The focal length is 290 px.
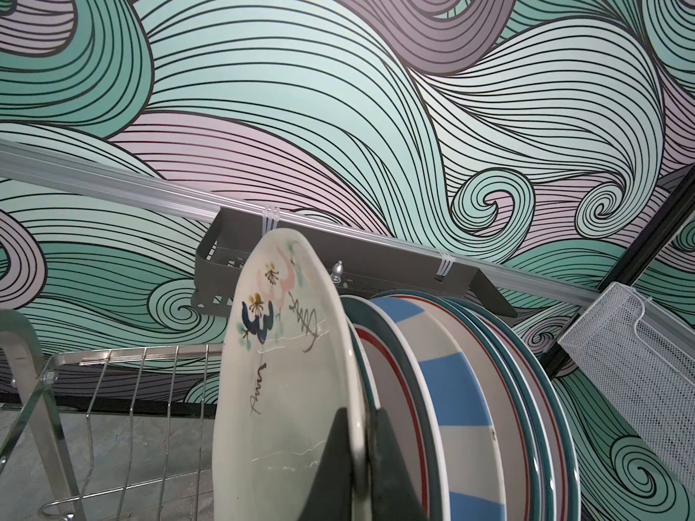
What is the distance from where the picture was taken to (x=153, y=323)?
499 mm

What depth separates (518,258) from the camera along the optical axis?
0.519 meters

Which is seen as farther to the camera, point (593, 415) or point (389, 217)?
point (593, 415)

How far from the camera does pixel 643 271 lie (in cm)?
52.9

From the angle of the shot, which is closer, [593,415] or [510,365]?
[510,365]

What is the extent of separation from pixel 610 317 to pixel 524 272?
15.2 cm

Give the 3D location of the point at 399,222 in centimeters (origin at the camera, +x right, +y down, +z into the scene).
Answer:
(8.5, -5.6, 46.0)

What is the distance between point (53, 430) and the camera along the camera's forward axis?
0.789 ft

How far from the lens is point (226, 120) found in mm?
364

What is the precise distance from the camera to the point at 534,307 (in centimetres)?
58.5

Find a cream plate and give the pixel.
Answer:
(284, 361)

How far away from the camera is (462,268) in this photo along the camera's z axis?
470 mm

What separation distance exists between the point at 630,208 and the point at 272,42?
0.622m

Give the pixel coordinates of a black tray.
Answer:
(220, 253)

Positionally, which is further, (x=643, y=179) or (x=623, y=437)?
(x=623, y=437)

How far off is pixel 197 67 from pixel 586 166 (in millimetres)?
561

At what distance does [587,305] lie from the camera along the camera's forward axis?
56.8 cm

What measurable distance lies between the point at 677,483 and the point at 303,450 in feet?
2.205

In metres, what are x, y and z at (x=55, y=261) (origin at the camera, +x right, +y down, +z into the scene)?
(-0.403, 0.001, 0.426)
